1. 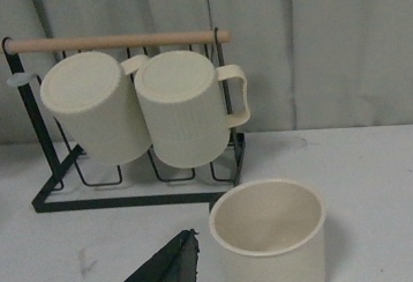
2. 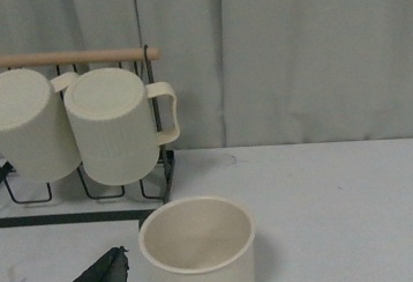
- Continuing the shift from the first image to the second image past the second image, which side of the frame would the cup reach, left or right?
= left
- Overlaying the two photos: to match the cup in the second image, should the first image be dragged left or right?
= left
